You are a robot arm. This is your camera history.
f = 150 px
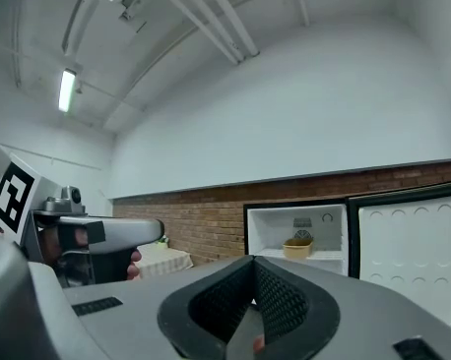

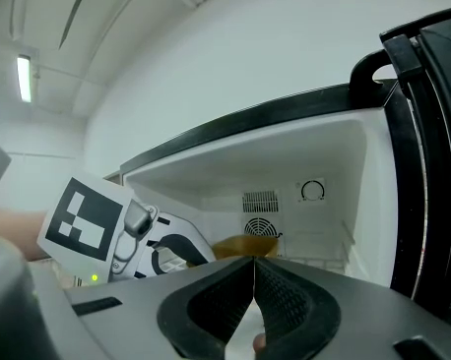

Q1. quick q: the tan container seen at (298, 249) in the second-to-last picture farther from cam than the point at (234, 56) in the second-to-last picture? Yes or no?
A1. No.

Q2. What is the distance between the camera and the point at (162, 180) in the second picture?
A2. The point at (162, 180) in the second picture has a depth from the camera of 29.1 cm.

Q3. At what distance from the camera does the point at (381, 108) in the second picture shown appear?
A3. The camera sees the point at (381, 108) in the second picture shown at a depth of 5.4 cm.

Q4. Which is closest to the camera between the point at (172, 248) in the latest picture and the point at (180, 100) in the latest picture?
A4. Of the point at (180, 100) in the latest picture and the point at (172, 248) in the latest picture, the one nearer the lens is the point at (172, 248) in the latest picture.

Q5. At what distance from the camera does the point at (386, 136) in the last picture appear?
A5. Looking through the camera, the point at (386, 136) in the last picture is about 5.5 cm away.

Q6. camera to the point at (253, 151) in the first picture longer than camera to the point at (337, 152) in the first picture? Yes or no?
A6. Yes.

